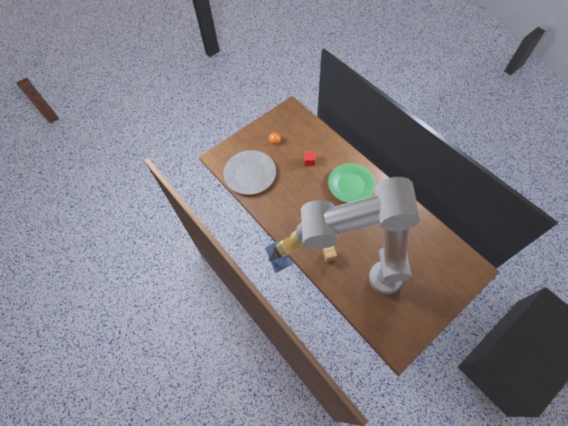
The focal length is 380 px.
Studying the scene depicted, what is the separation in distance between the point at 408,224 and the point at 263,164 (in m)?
0.977

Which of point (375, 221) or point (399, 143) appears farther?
point (399, 143)

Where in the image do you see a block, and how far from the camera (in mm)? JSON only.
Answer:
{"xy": [309, 158], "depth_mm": 1787}

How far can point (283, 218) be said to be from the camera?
1.701 m

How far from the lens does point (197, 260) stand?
2597 mm

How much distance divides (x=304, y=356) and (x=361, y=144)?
1293 millimetres

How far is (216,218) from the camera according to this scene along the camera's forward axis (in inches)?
107.93

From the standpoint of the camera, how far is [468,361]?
213.0 cm

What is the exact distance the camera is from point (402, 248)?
1177mm

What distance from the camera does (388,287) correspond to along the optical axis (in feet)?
4.942

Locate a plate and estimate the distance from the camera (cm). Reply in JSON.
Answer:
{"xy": [249, 172], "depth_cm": 181.5}

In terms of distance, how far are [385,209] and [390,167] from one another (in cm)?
120.1

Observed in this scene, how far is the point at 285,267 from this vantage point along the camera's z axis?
4.362ft

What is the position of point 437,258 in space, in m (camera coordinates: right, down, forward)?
(0.634, 0.190, 1.593)

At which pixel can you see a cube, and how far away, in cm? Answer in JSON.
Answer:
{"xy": [329, 253], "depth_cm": 157.0}

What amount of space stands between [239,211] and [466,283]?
163.6 cm

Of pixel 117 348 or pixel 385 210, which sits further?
pixel 117 348

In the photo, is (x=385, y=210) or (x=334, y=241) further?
(x=334, y=241)

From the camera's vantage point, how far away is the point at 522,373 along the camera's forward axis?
6.313 ft

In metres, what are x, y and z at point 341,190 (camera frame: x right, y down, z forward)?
(0.264, -0.102, 1.754)
